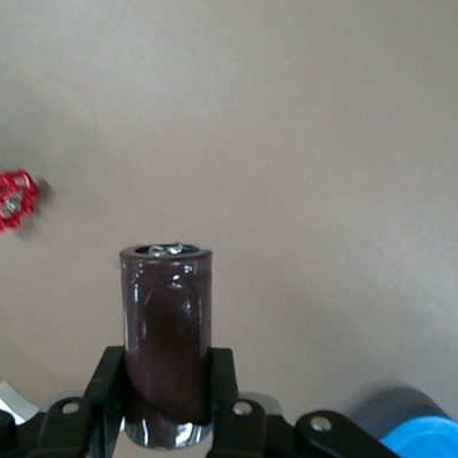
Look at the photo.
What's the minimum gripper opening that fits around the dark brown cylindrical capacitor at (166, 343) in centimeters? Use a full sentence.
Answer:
To fit around the dark brown cylindrical capacitor at (166, 343), the fingers should spread 2.7cm.
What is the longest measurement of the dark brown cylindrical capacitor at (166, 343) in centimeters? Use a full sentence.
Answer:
In the real world, the longest dimension of the dark brown cylindrical capacitor at (166, 343) is about 6.5cm.
